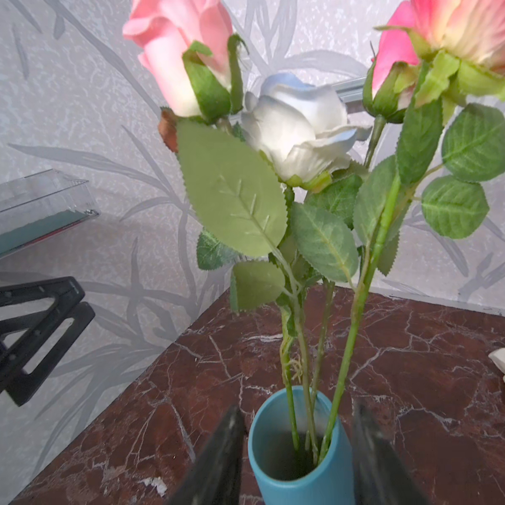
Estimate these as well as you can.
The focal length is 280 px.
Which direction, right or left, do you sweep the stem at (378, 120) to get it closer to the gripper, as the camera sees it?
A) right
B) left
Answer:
B
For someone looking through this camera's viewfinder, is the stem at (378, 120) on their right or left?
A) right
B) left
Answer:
A
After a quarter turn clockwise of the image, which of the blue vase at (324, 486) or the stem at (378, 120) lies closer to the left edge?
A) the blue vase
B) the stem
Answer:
A
